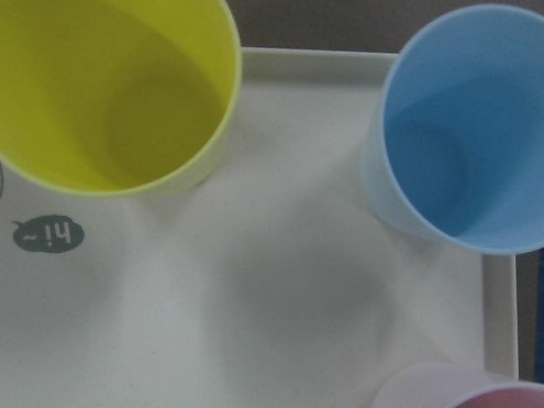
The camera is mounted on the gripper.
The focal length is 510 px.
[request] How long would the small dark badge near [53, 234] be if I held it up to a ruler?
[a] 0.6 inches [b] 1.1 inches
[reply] b
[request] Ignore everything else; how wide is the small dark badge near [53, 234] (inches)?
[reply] 0.6 inches
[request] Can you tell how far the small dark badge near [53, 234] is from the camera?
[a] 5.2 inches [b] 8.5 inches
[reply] b
